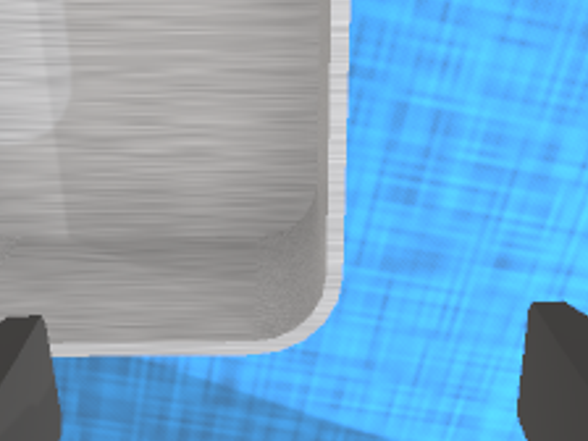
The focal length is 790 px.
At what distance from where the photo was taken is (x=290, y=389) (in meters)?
0.33

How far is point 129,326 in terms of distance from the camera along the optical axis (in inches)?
9.43

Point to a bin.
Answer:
[69,87]

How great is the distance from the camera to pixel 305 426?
337 mm

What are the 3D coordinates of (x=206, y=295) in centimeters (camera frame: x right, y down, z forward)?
(-2.9, 2.4, 25.7)

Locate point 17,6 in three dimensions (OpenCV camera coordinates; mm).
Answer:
(-91, -70, 260)

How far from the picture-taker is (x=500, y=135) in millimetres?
283

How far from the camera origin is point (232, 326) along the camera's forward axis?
23.9 cm

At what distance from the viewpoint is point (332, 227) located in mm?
217

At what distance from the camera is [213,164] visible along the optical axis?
28.4 cm

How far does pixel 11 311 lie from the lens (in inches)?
9.76
